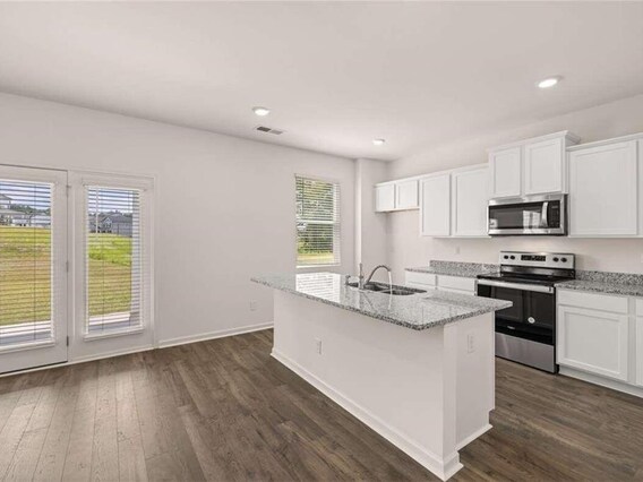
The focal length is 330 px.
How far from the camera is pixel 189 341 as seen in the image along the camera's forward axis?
4.18 m

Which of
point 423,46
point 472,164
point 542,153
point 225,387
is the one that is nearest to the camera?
point 423,46

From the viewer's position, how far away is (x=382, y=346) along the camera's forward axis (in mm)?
2313

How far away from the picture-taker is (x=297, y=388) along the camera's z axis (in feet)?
9.62

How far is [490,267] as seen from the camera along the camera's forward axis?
14.5 ft

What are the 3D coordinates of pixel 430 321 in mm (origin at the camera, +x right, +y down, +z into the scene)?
(574, 426, 1724)

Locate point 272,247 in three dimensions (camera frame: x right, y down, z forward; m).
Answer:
(-0.75, 0.09, 4.90)

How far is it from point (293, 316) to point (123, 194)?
246cm

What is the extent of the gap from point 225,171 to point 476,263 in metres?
3.73

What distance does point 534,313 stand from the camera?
3.37 m

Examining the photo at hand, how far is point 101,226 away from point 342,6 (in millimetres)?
3351

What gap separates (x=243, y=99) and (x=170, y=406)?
9.52ft

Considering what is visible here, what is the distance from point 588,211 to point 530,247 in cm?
81

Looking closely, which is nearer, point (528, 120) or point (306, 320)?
point (306, 320)

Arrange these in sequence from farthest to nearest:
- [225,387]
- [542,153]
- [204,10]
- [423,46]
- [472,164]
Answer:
1. [472,164]
2. [542,153]
3. [225,387]
4. [423,46]
5. [204,10]

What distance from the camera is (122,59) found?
2573mm

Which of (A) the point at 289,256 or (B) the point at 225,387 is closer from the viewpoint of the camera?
(B) the point at 225,387

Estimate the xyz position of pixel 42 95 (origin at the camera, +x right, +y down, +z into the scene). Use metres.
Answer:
(-2.81, -1.46, 3.23)

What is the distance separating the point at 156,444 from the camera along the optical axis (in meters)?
2.15

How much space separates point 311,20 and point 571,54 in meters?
2.01

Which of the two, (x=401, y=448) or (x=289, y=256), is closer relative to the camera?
(x=401, y=448)

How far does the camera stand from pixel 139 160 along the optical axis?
3.87 metres

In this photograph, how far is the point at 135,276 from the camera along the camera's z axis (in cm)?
384
